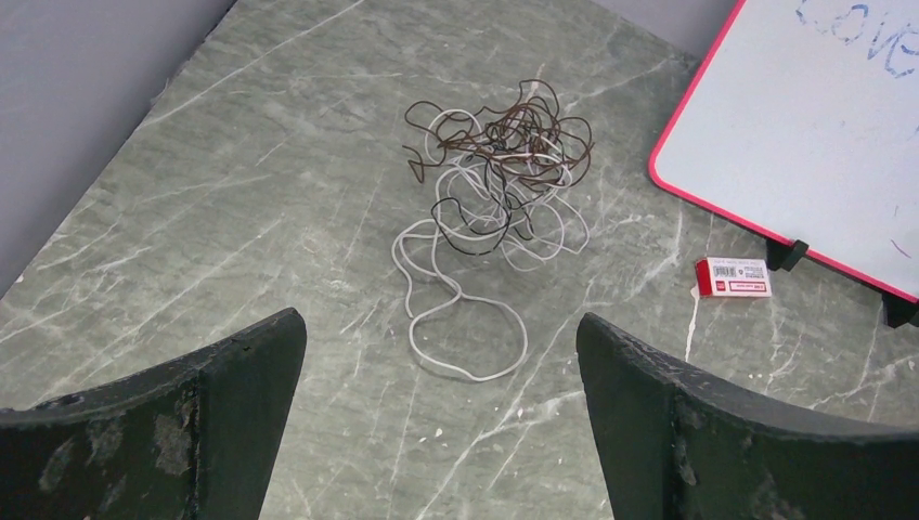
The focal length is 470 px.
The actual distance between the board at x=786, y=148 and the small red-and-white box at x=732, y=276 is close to 12.9 centimetres.
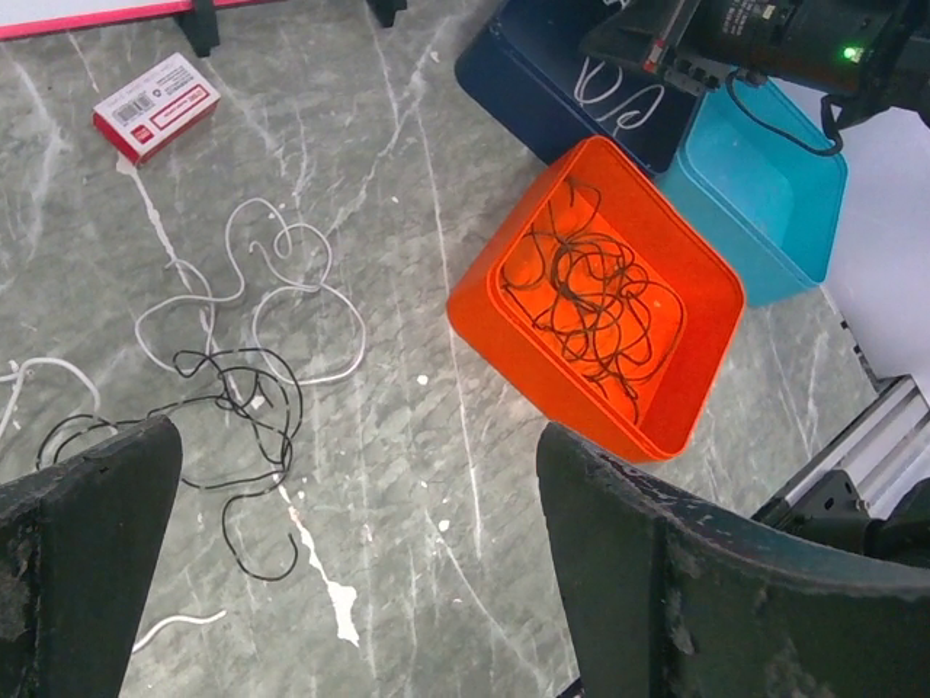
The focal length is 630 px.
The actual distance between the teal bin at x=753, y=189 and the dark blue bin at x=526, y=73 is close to 32.2 centimetres.
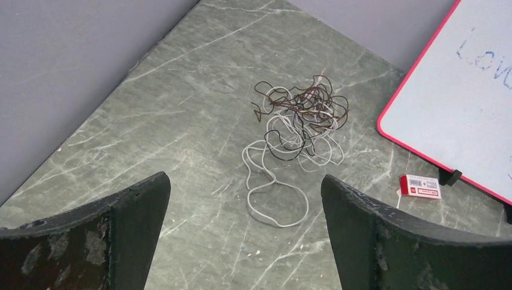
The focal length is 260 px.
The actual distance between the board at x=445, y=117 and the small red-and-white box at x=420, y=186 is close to 13.1 centimetres.
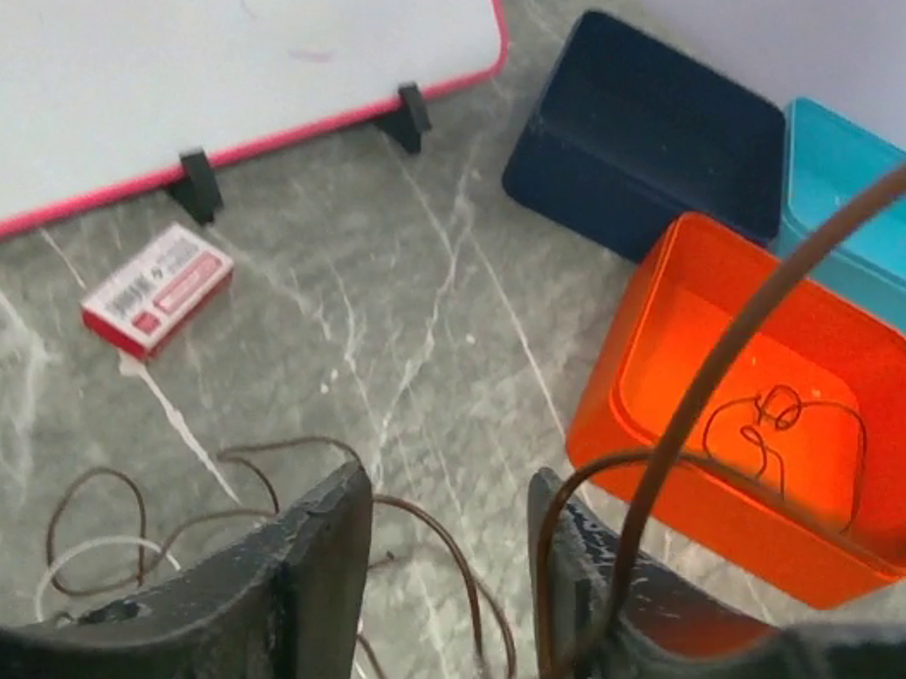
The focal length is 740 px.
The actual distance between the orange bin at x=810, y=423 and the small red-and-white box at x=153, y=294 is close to 40.1 centimetres.
